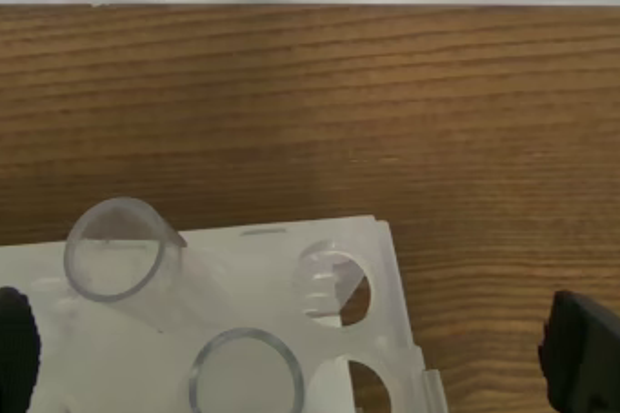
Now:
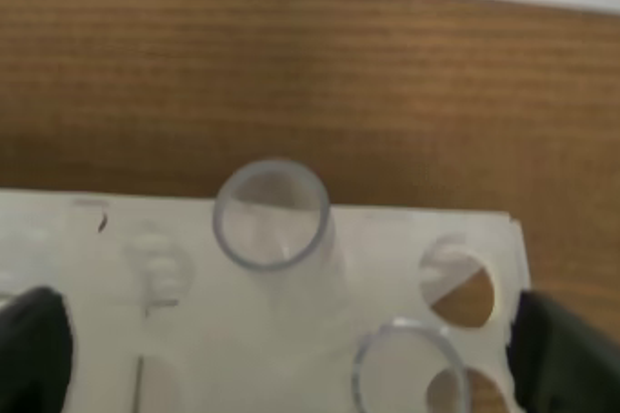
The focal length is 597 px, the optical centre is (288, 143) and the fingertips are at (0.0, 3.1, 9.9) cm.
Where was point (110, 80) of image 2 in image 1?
[22, 128]
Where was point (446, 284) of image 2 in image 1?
[349, 286]
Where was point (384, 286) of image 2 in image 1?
[261, 298]
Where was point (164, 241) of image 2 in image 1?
[59, 282]
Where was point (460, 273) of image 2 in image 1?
[356, 274]
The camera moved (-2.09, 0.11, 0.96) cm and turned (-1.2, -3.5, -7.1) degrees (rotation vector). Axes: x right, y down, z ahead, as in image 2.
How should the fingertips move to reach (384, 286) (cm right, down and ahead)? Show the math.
In image 1: (261, 298)
Lens distortion: small
With the camera's turn undone = (261, 298) rotated by (1.2, 3.5, 7.1) degrees = (279, 282)
Disparity in x = 279 − 384 = -105 px
Pixels from centre = 279 − 288 = -9 px
Depth = (focal length × move right − pixels from centre × move ahead) ÷ disparity = (597 × (-2.09) − (-9) × 0.96) ÷ (-105) = (-1247.73 − (-8.64)) ÷ (-105) = -1239.09 ÷ (-105) = 11.8 cm
Right of the camera = (x − centre x) × depth ÷ focal length = (384 − 288) × 11.8 ÷ 597 = 1.9 cm
Down from the camera = (y − centre y) × depth ÷ focal length = (286 − 143) × 11.8 ÷ 597 = 2.8 cm
Offset = (right, down, depth) − fingertips = (1.9, 2.8, 11.8) − (0.0, 3.1, 9.9) = (1.9, -0.3, 1.9) cm
Between the fingers? no
